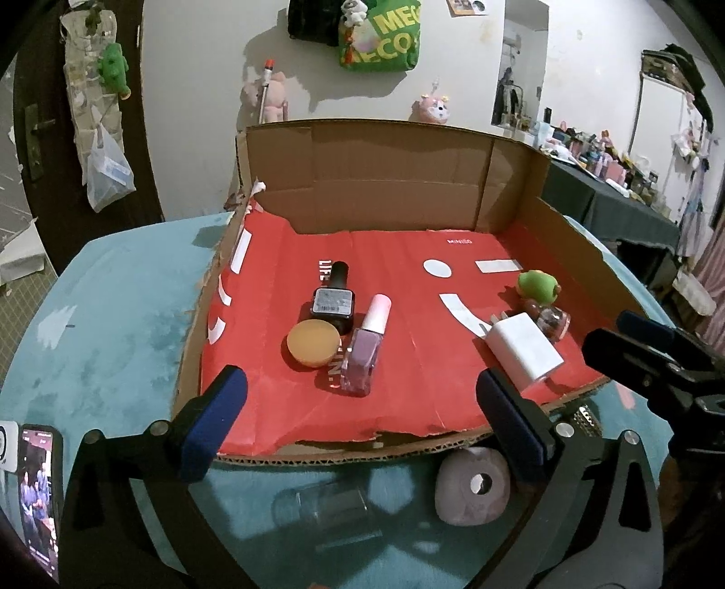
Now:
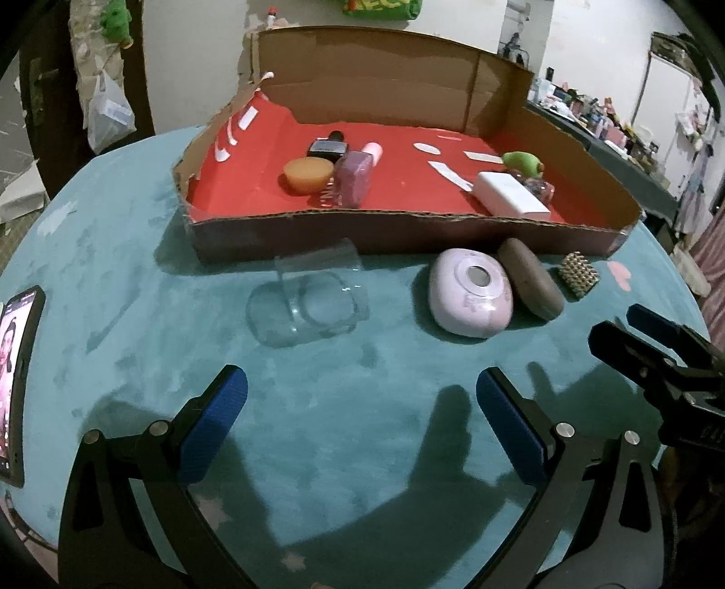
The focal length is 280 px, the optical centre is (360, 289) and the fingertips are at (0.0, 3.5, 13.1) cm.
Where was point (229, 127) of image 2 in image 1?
[220, 283]
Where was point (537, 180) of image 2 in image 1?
[552, 308]
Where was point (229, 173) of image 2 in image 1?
[227, 355]
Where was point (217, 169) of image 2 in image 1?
[214, 357]
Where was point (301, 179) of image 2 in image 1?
[306, 358]
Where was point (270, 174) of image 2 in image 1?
[272, 338]
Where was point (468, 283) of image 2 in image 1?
[470, 494]
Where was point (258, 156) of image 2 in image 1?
[257, 315]
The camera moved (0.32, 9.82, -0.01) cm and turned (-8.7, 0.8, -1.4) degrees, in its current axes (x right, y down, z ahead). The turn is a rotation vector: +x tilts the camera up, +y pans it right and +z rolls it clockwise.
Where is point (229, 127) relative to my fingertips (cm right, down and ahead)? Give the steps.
Match in image 1: (220, 283)
Lens distortion: too large to triangulate
Depth ≈ 18.0 cm
Right of the camera ≈ -10.5 cm
Down from the camera ≈ -13.0 cm
Offset = (right, down, depth) - fingertips = (-10.5, -13.0, 18.0) - (0.0, 3.5, 13.1) = (-10.5, -16.5, 4.9) cm
Between the fingers? no
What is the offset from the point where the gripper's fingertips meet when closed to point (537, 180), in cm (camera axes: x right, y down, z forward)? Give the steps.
Match in image 1: (552, 308)
Lens distortion: too large to triangulate
Depth ≈ 21.8 cm
Right of the camera ≈ 17.2 cm
Down from the camera ≈ -10.6 cm
Offset = (right, down, depth) - fingertips = (17.2, -10.6, 21.8) - (0.0, 3.5, 13.1) = (17.2, -14.1, 8.7) cm
Between the fingers? no
